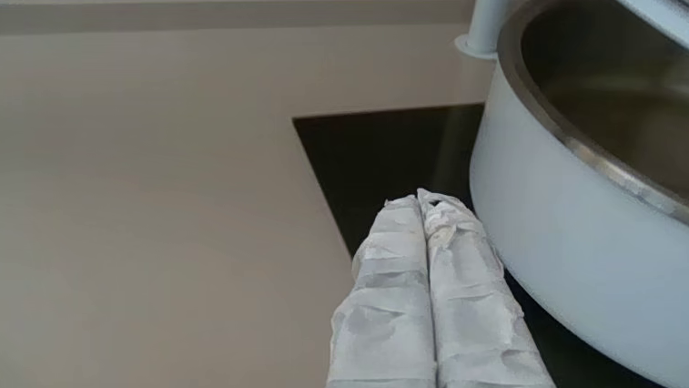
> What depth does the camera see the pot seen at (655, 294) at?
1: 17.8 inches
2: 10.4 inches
2: 10.4 inches
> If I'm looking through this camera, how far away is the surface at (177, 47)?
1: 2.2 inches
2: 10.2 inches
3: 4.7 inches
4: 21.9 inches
4: 21.9 inches
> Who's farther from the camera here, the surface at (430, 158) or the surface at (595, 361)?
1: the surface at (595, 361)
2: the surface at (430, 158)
2: the surface at (430, 158)
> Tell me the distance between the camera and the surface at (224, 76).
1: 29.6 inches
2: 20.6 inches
2: 20.6 inches
